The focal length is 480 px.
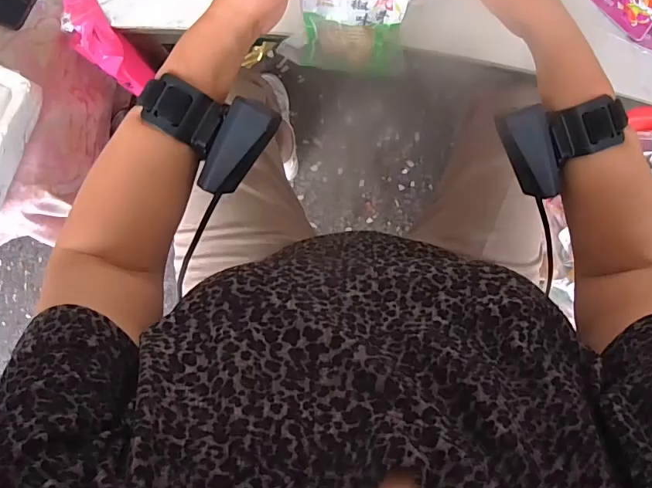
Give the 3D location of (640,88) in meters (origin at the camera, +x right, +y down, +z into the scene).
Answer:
(0.357, -0.172, 0.431)

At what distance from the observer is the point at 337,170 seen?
36.05 inches

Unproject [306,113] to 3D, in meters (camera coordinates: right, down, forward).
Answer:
(-0.040, -0.258, 0.913)

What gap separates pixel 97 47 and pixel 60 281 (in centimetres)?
33.3

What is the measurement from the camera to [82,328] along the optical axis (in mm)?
224

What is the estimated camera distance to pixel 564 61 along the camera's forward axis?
278 millimetres

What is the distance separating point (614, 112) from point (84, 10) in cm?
55.0

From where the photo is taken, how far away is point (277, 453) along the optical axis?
0.167m

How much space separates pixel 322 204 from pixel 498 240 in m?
0.490

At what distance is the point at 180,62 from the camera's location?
29.4 centimetres

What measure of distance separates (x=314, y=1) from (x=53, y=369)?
12.21 inches

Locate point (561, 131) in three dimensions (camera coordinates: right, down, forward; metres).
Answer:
(0.167, -0.078, 0.300)

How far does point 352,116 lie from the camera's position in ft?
2.996

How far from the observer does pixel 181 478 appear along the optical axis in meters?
0.152

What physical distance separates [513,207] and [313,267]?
28.7 centimetres

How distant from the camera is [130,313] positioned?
0.894 ft

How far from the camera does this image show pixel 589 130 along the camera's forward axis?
0.284 m

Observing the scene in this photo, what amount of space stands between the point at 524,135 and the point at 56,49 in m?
0.583
